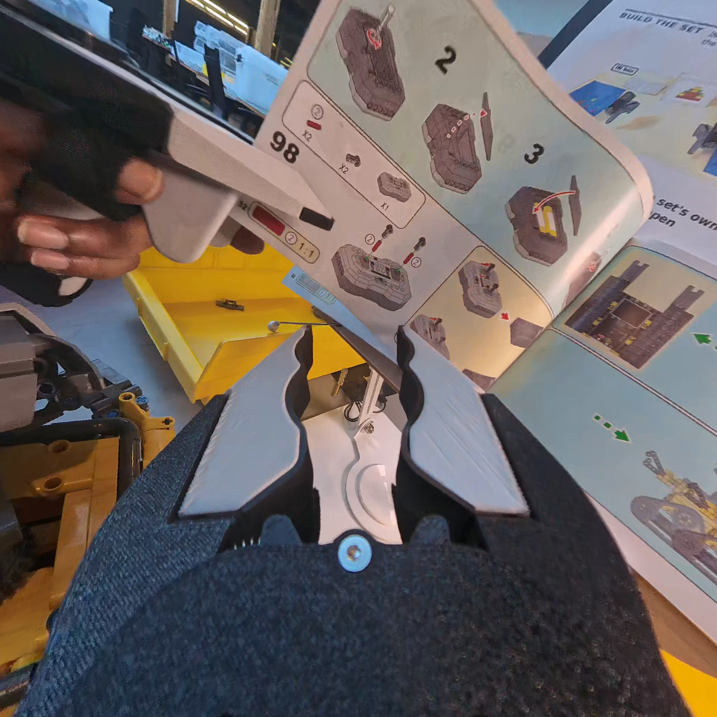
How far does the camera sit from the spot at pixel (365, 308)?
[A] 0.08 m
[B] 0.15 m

[B]

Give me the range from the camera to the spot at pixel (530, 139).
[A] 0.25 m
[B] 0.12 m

[B]

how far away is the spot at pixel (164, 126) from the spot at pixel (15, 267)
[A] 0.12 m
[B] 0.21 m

[A]

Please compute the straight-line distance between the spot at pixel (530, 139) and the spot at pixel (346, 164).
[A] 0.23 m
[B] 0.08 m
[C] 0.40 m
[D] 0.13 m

[B]

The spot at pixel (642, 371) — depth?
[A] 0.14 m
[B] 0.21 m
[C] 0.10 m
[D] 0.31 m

[A]

